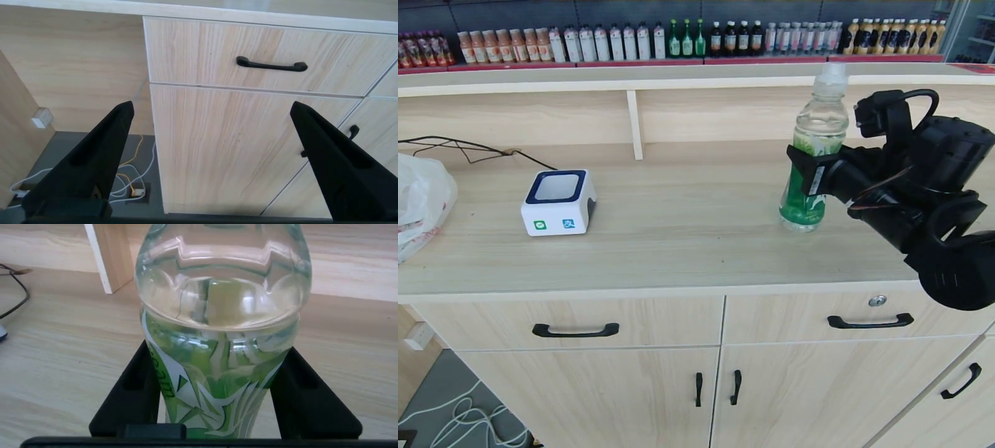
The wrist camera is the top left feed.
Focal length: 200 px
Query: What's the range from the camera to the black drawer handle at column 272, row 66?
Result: 330 mm.
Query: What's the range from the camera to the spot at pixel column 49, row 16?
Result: 843 mm.
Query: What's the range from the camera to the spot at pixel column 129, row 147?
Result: 1302 mm.
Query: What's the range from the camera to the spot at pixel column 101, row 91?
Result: 1135 mm.
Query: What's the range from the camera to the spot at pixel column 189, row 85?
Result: 381 mm.
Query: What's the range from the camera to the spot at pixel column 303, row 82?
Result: 367 mm.
